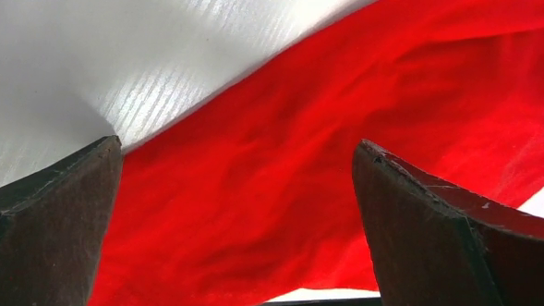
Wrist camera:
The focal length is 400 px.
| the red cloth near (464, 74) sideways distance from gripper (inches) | right by 4.7 |
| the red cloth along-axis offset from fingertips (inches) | 2.4 |
